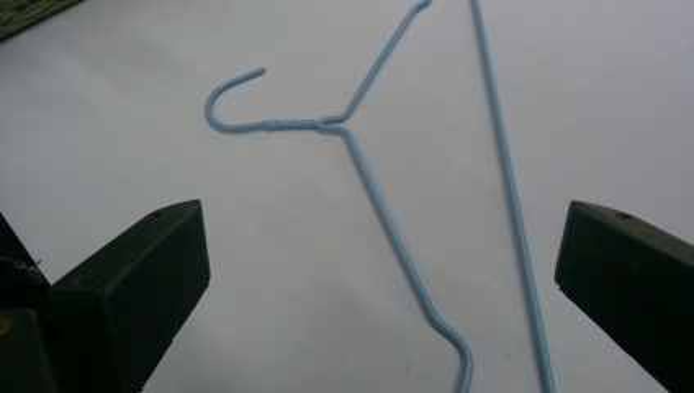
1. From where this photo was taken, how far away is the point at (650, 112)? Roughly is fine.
23 cm
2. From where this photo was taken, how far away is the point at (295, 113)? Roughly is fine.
24 cm
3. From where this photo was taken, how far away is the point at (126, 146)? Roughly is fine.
24 cm
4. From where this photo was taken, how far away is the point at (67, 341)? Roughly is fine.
6 cm
